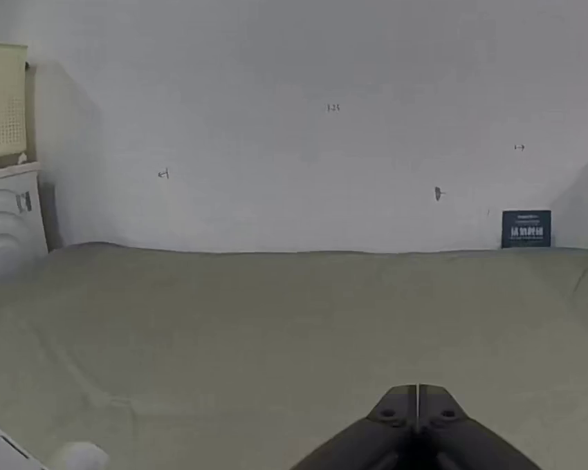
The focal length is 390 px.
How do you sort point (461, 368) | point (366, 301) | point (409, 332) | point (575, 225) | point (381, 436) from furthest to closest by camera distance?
1. point (575, 225)
2. point (366, 301)
3. point (409, 332)
4. point (461, 368)
5. point (381, 436)

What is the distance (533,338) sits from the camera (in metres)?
0.597

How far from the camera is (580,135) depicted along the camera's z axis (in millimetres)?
1018

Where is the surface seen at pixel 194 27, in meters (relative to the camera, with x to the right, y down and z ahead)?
(-0.392, -0.701, 1.254)

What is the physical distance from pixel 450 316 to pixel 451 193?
1.858 ft

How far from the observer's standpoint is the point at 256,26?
1.202 m

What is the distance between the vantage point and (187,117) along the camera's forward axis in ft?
4.392

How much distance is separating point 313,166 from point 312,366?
771mm

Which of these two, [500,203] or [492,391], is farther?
[500,203]

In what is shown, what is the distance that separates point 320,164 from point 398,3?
1.901ft

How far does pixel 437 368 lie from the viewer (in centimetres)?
57.9

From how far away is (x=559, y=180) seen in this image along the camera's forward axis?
1.074 metres

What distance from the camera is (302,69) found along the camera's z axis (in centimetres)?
120.1

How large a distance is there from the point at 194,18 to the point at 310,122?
22.62 inches

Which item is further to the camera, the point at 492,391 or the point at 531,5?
the point at 531,5

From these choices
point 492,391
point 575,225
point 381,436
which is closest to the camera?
point 381,436

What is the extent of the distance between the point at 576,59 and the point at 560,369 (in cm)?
105.5

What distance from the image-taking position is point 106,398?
57.2 cm

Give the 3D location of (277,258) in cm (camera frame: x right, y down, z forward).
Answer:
(-5.2, 7.2, 124.4)

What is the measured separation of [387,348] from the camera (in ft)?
2.165

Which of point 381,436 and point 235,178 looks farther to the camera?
point 235,178

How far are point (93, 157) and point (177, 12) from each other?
638 mm

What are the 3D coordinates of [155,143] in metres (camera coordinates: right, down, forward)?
(-0.521, -0.319, 1.393)
